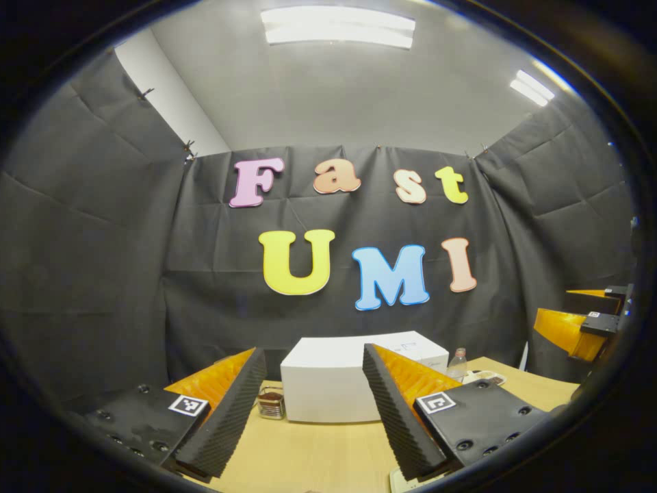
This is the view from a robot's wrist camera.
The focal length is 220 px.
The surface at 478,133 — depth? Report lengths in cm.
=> Around 170.1 centimetres
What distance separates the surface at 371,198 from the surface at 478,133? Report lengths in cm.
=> Around 196.1 centimetres
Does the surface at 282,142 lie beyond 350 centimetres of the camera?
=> No
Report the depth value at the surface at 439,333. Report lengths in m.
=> Around 0.850 metres
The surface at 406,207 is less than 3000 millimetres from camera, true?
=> Yes
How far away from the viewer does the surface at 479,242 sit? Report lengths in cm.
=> Around 103.1 centimetres
